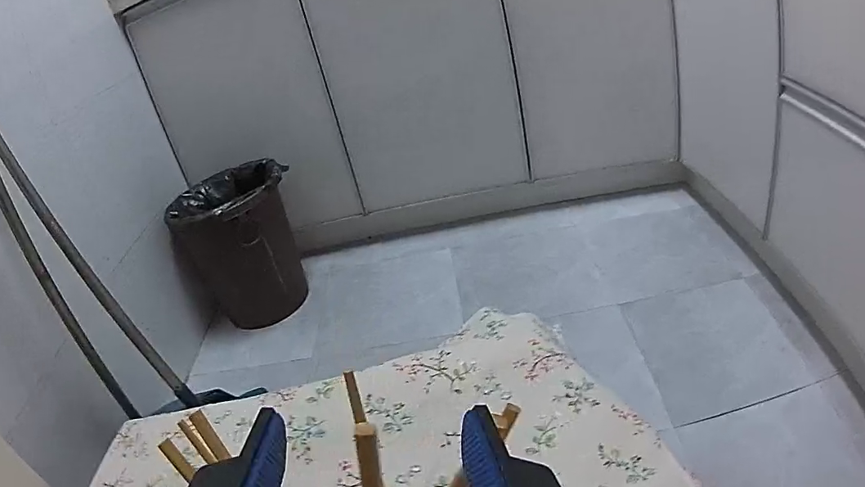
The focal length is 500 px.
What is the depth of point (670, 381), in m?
0.702
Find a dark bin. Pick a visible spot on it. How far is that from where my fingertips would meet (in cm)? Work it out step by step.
Where the fingertips would meet: at (377, 436), depth ≈ 12.9 cm
Dark bin: at (234, 227), depth ≈ 94.5 cm
Forward = object depth − fingertip depth = 94.5 − 12.9 = 81.6 cm
Right of the fingertips ≈ -27.0 cm
Down from the fingertips ≈ -17.1 cm
Straight-line distance = √(forward² + right² + down²) = √(81.6² + (-27.0)² + (-17.1)²) = 87.6 cm
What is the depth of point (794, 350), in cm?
64.6
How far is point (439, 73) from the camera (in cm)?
99.2
